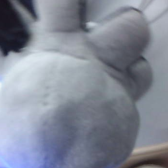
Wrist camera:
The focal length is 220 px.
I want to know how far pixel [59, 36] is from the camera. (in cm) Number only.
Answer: 7.7
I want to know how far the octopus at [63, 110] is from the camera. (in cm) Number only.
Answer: 6.9
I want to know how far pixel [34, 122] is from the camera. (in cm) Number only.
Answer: 6.8
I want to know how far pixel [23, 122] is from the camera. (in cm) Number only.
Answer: 6.9
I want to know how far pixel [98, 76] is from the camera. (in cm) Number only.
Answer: 7.7
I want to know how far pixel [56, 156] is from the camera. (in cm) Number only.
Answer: 7.0
